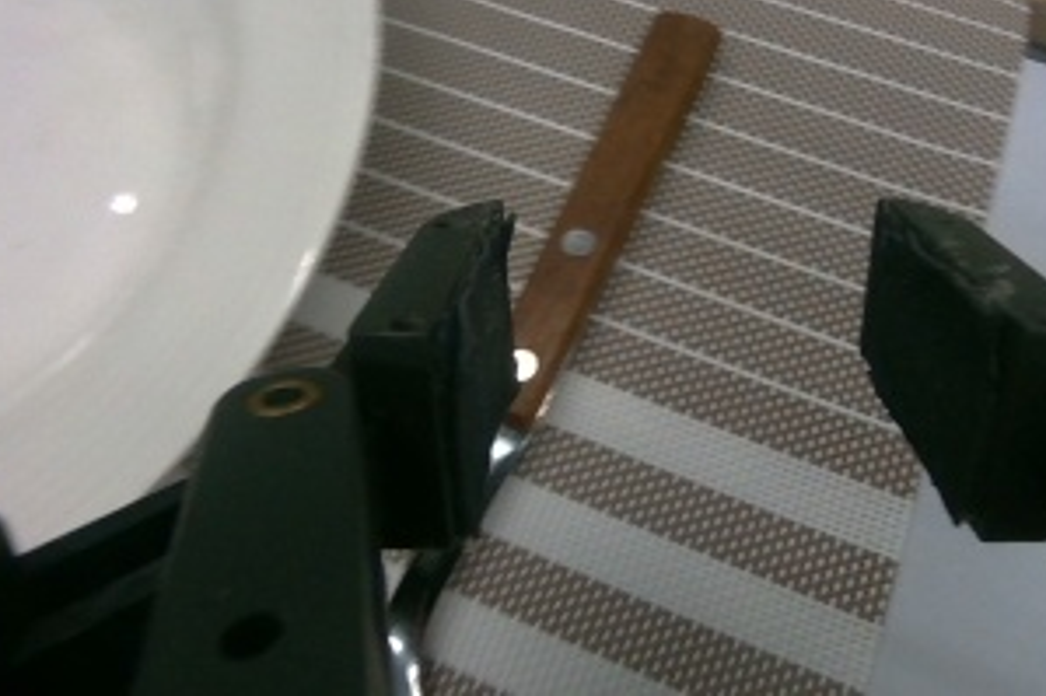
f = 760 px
What is the depth value of the brown wooden handle at x=666, y=78?
A: 79 mm B: 167 mm C: 350 mm
Answer: B: 167 mm
The brown wooden handle at x=666, y=78: how wide?
A: 25 mm B: 14 mm
Answer: B: 14 mm
How far does the camera sit from the striped placemat at x=680, y=564?
A: 87 mm B: 54 mm C: 139 mm
Answer: C: 139 mm
